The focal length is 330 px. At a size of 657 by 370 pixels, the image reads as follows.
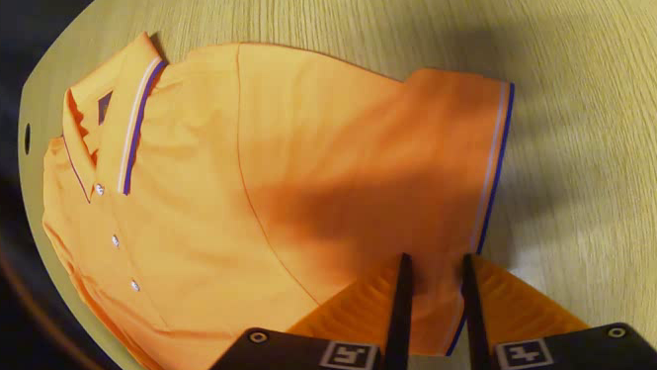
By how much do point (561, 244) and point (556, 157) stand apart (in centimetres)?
4.6

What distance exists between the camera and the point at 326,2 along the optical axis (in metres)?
0.144

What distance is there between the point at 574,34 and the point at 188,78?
0.216m

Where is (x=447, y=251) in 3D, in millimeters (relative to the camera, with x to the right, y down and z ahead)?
(50, 35, 131)

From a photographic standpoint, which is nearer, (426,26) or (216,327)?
(426,26)

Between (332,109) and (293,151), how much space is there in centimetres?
3.0

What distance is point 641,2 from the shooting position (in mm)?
80

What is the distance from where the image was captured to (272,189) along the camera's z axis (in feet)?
0.512

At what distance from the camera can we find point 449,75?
0.411ft

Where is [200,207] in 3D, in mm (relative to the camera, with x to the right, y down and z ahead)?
(-72, 17, 167)

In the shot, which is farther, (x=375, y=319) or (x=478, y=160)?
(x=478, y=160)

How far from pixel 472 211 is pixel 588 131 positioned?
0.224ft

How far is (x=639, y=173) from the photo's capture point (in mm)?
95

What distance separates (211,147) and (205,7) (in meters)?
0.111

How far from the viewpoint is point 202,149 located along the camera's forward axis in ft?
0.541

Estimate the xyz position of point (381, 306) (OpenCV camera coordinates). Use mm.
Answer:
(15, 49, 105)

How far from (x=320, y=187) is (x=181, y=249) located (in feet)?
0.343

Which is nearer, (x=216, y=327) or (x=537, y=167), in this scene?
(x=537, y=167)

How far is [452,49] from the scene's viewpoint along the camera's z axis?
4.87 inches

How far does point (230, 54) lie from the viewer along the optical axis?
15.6 cm

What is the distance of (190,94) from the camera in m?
0.168
